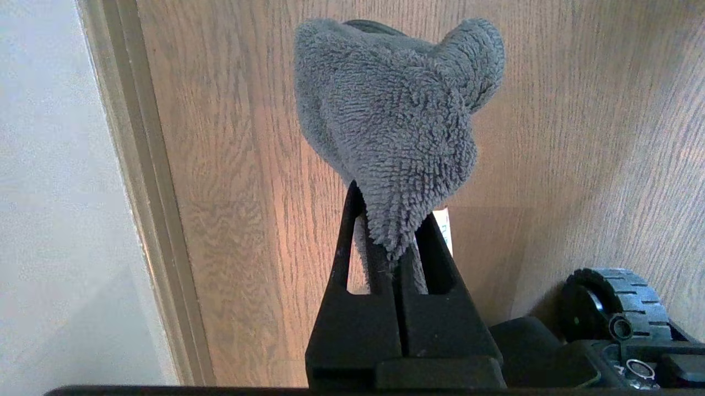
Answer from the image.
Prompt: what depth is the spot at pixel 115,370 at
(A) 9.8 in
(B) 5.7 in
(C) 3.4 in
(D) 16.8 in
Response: D

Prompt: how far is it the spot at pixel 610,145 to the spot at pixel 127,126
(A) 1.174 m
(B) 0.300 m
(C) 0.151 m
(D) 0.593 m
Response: D

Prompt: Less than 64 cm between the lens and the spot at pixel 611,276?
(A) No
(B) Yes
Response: B

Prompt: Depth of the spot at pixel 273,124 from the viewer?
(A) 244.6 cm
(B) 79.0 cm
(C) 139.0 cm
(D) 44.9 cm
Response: D

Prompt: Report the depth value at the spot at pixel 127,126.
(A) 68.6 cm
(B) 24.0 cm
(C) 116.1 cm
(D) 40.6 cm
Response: D

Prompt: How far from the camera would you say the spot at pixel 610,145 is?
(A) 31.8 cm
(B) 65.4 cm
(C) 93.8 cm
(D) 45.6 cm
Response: D

